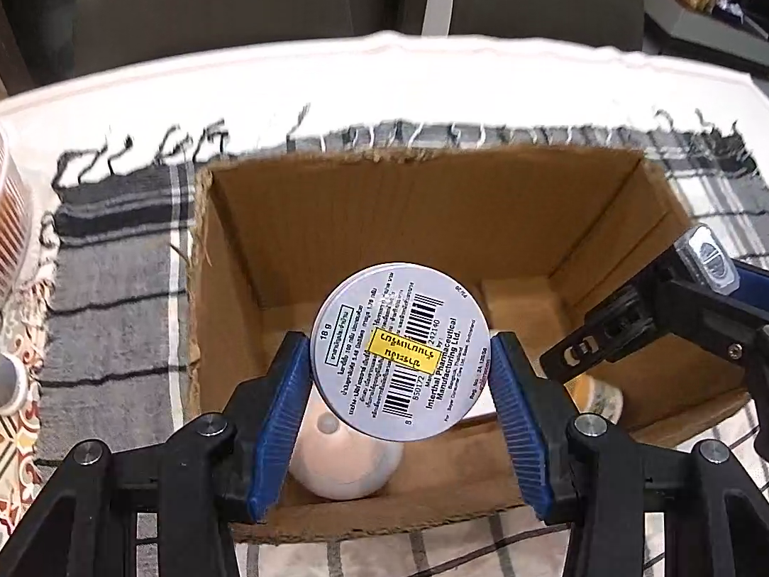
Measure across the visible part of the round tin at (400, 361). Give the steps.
True size ≈ 4.8 cm
Edges: (400, 262), (400, 441)
Apparent size = 441 - 262 = 179 px
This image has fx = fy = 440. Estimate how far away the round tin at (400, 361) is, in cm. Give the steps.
Depth = focal length × true size / apparent size = 440 × 4.8 / 179 = 11.8 cm
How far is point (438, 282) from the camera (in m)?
0.117
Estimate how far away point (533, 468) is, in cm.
7.2
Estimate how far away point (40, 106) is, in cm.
39.4
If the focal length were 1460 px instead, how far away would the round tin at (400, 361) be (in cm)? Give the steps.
Depth = focal length × true size / apparent size = 1460 × 4.8 / 179 = 39.2 cm
